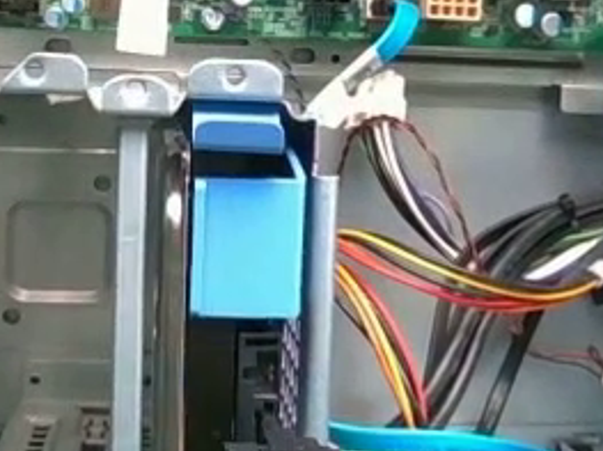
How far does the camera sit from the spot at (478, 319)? About 28.8 cm
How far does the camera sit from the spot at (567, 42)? About 32.8 cm
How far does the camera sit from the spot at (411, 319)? About 34.4 cm
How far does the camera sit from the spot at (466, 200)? About 34.4 cm
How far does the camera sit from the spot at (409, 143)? About 33.4 cm
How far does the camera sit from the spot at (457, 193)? About 34.3 cm
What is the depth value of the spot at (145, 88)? About 16.5 cm
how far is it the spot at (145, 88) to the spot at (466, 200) About 20.1 cm
